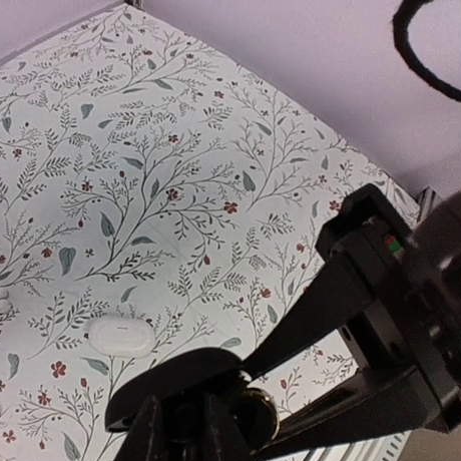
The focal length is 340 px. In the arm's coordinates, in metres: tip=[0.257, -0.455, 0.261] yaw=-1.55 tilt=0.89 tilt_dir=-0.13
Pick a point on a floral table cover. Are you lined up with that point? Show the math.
Floral table cover: at (121, 174)
Spot straight below the gripper: (136, 390)
Offset right in the image ≈ -0.032 m
Offset up in the image ≈ 0.255 m
Image right, in the arm's axes = (cos(yaw), sin(yaw)) = (cos(-1.55), sin(-1.55)) = (0.021, -1.000)
Image up, in the arm's axes = (-sin(yaw), cos(yaw)) = (1.000, 0.021)
Move = offset right · image right + offset up · image up = -0.032 · (0.021, -1.000) + 0.255 · (1.000, 0.021) = (0.254, 0.037) m
Target = tip + move = (0.257, -0.455) + (0.254, 0.037) = (0.511, -0.418) m
Distance to move = √(0.254² + 0.037²) = 0.257 m
Lined up (within 0.02 m)? 0.257 ≥ 0.02, so no
